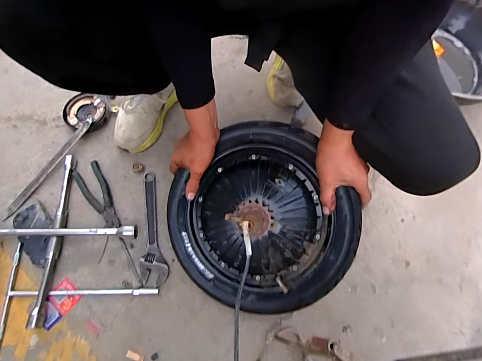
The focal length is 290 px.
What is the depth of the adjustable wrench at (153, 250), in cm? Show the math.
Edges: (145, 173), (162, 284)
Real size parallel to the image plane ~ 24.5 cm
Size in pixels = sqrt((162 - 145)**2 + (284 - 173)**2) = 112 px
Distance = focal length * real size / size in pixels = 290 * 24.5 / 112 = 63.4 cm
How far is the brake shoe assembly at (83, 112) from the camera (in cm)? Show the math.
Edges: (62, 112), (108, 112)
Real size parallel to the image plane ~ 11.5 cm
Size in pixels = 108 - 62 = 46 px
Distance = focal length * real size / size in pixels = 290 * 11.5 / 46 = 72.5 cm
